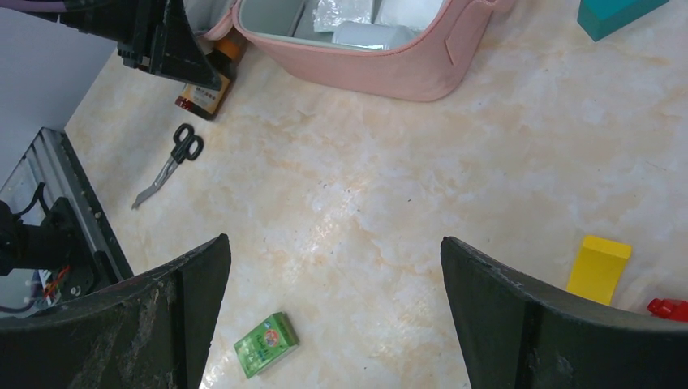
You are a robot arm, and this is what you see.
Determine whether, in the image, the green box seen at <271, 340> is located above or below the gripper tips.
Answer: below
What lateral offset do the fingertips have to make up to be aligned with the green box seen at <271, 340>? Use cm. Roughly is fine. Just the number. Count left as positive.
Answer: +6
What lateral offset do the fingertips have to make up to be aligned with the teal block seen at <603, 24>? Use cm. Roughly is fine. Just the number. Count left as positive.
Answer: -19
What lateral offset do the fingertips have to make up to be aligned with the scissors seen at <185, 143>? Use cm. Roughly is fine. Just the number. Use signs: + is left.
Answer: +21
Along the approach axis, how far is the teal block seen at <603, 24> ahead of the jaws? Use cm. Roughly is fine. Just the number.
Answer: 18
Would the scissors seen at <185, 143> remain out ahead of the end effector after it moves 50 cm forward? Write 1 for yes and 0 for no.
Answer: 0
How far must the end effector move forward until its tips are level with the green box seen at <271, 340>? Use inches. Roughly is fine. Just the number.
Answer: 1
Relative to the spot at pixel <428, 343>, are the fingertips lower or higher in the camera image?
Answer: higher
